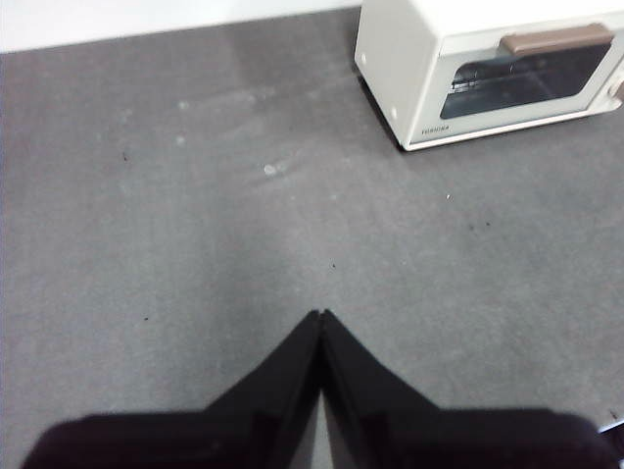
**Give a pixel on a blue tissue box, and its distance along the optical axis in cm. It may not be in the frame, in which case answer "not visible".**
not visible

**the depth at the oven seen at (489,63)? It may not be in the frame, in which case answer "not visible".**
That's 51.2 centimetres.

